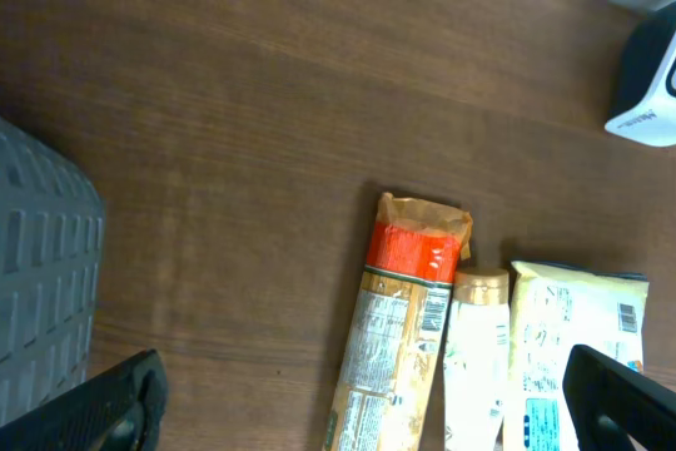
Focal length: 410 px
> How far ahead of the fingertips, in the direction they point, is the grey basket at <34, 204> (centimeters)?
10.1
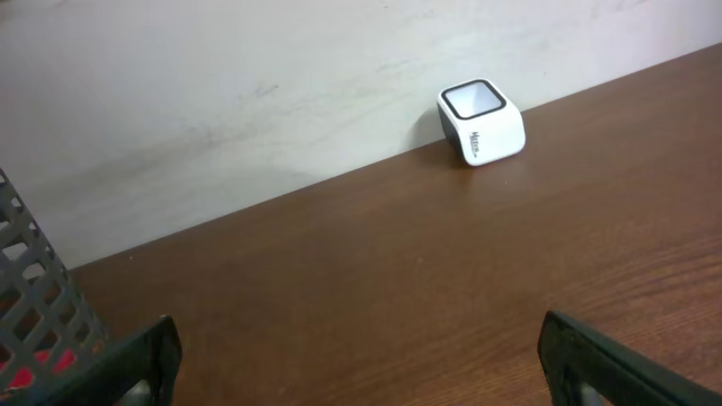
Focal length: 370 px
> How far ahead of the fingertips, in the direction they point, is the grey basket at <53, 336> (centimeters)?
14.7
